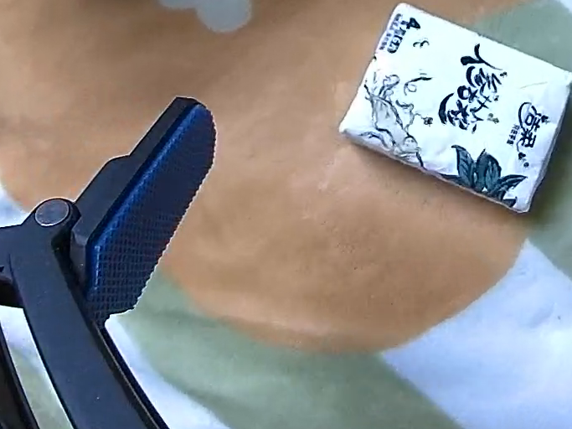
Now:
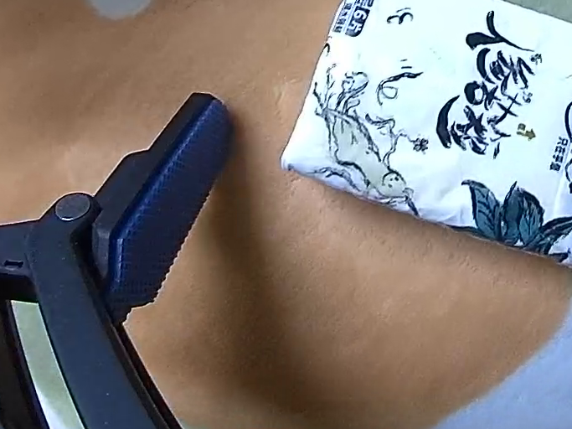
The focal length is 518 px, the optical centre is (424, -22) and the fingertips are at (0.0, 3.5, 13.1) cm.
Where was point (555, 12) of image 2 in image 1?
[521, 48]
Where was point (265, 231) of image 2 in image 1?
[319, 178]
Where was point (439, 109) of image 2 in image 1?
[441, 100]
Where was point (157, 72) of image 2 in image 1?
[245, 72]
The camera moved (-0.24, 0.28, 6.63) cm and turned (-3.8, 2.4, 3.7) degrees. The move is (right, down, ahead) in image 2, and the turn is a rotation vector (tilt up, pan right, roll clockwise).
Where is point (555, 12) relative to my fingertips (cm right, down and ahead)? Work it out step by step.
Match in image 1: (521, 48)
Lens distortion: small
Without the rotation = (521, 48) rotated by (3.8, -2.4, -3.7) degrees = (501, 7)
Shift in x = 501 - 555 = -54 px
Pixels from centre = 501 - 424 = 77 px
Depth = (focal length · move right - pixels from centre · move ahead) / shift = (518 · (-0.24) - 77 · 6.63) / (-54) = (-124.32 - 510.51) / (-54) = -634.83 / (-54) = 11.8 cm
Right of the camera = (x - centre x) · depth / focal length = (555 - 424) · 11.8 / 518 = 3.0 cm
Down from the camera = (y - centre y) · depth / focal length = (12 - (-22)) · 11.8 / 518 = 0.8 cm
Offset = (right, down, depth) - fingertips = (3.0, 0.8, 11.8) - (0.0, 3.5, 13.1) = (3.0, -2.7, -1.3) cm
Between the fingers? no
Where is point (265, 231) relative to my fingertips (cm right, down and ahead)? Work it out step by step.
Match in image 1: (319, 178)
Lens distortion: too large to triangulate
Depth by eye ≈ 11.3 cm
Right of the camera ≈ -3.9 cm
Down from the camera ≈ 6.3 cm
Offset = (right, down, depth) - fingertips = (-3.9, 6.3, 11.3) - (0.0, 3.5, 13.1) = (-3.9, 2.8, -1.8) cm
Between the fingers? no
